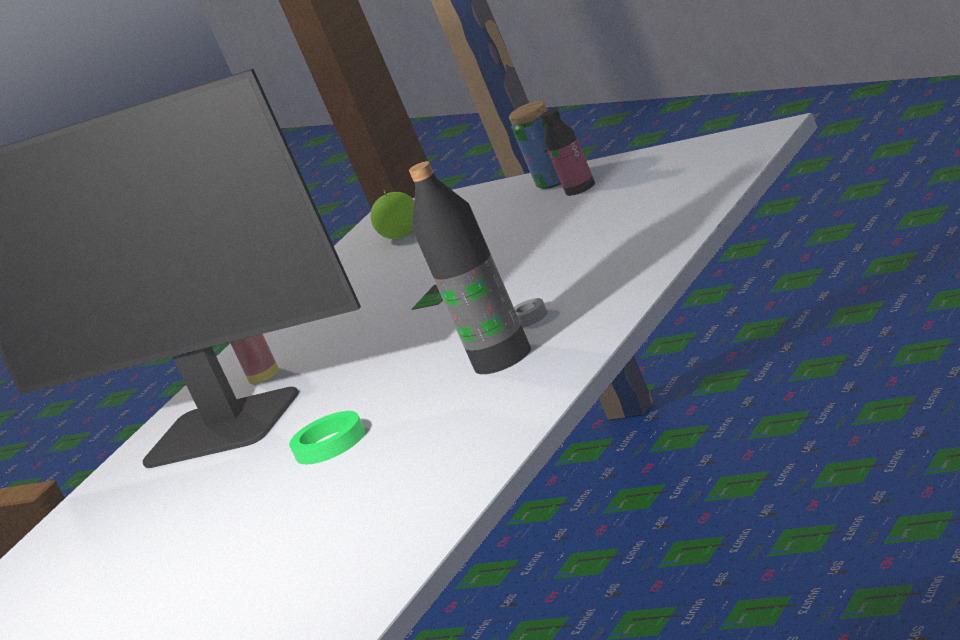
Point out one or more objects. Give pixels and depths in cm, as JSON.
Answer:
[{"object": "bottle", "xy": [466, 275], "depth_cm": 354.4}]

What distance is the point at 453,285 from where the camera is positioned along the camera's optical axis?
3552 millimetres

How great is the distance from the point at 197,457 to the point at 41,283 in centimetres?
35.6

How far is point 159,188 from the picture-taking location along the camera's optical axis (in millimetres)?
3662

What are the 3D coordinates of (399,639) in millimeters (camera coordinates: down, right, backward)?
(378, -95, -2996)

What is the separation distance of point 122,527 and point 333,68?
2839 mm

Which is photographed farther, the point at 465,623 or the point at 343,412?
the point at 465,623

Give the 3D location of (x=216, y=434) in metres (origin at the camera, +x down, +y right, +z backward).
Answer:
(0.171, -0.394, -3.792)

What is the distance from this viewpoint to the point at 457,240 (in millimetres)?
3528

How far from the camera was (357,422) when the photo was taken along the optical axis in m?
3.569

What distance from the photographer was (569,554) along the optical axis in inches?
200.08

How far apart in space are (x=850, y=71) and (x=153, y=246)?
12.287 ft

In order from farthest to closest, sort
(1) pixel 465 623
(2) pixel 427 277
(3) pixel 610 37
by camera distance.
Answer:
(3) pixel 610 37 → (1) pixel 465 623 → (2) pixel 427 277

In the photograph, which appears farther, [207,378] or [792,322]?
[792,322]

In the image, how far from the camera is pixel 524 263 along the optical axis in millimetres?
3977

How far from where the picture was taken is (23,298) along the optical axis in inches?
150.92

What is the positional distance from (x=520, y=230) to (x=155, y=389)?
10.247ft

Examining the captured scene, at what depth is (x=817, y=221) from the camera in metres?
6.229
